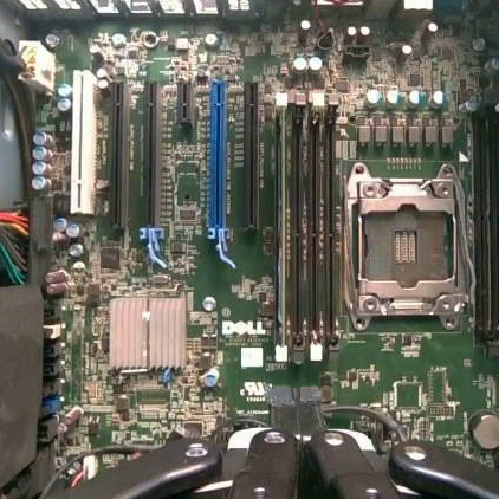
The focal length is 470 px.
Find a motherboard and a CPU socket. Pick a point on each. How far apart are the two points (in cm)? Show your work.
Motherboard: at (298, 201), depth ≈ 29.2 cm
CPU socket: at (403, 270), depth ≈ 29.0 cm
Offset in the image plane ≈ 7.8 cm
Depth offset = 29.2 - 29.0 = 0.2 cm
Total distance = √(offset in the image plane² + depth offset²) = √(7.8² + 0.2²) = 7.8 cm
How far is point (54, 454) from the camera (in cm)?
28.3
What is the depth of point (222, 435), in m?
0.282
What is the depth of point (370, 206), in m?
0.285
